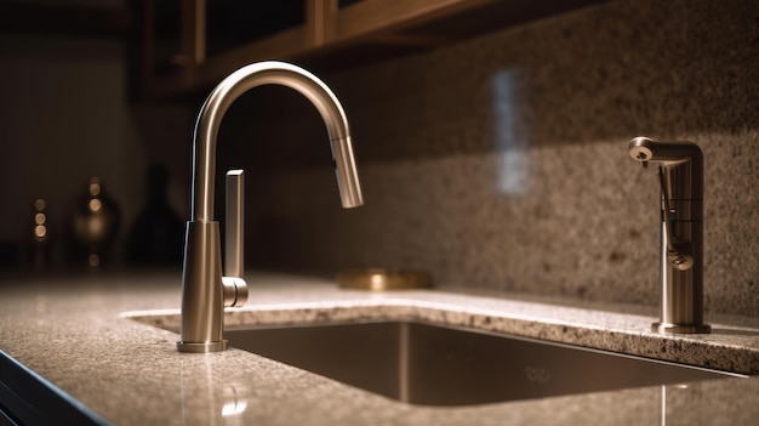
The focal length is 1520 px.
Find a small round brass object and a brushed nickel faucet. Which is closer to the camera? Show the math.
Small round brass object: at (383, 279), depth ~ 242.0 cm
Brushed nickel faucet: at (206, 228), depth ~ 173.9 cm
Comparison: 173.9 < 242.0
Closer to the camera: brushed nickel faucet
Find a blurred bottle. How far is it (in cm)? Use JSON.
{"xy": [157, 225], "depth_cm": 326.2}
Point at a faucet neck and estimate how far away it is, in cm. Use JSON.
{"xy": [240, 87], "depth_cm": 175.5}
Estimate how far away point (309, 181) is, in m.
3.06
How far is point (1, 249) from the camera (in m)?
3.24
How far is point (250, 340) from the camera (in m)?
2.14
